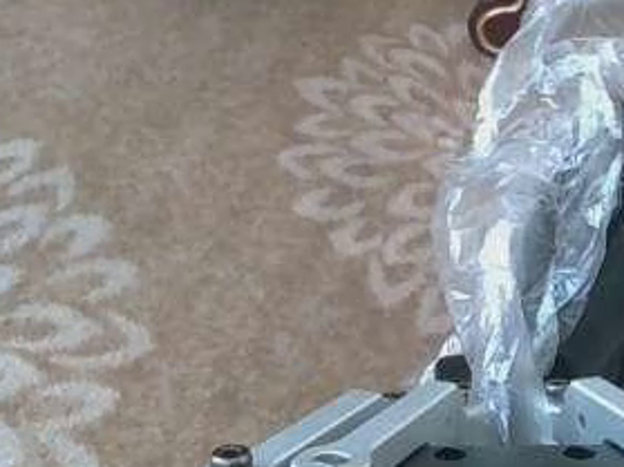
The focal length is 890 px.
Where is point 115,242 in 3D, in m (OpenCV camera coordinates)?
(-0.134, 0.005, 0.642)

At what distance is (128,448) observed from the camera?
1.774 feet

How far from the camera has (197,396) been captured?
568 millimetres

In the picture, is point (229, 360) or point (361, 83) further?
point (361, 83)

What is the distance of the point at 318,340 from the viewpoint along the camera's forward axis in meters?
0.606

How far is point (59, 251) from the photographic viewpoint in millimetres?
630

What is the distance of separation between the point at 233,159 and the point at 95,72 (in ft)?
0.486

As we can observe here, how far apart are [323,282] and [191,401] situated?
0.424 feet

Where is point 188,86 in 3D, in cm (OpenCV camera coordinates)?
(-10.2, -12.6, 76.4)

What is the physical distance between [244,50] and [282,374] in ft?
1.125

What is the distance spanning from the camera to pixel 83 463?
0.532 meters

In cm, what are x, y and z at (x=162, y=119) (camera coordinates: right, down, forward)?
(-11.8, -9.3, 73.2)

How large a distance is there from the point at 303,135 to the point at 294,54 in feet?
0.362

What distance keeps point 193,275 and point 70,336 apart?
0.290ft

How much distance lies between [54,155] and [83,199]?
2.04 inches

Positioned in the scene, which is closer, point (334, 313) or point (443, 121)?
point (334, 313)

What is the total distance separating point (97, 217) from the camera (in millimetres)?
654

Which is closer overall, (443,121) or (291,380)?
(291,380)

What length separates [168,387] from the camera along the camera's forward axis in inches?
22.47

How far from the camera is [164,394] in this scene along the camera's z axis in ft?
1.859

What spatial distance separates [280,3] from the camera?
2.849 ft
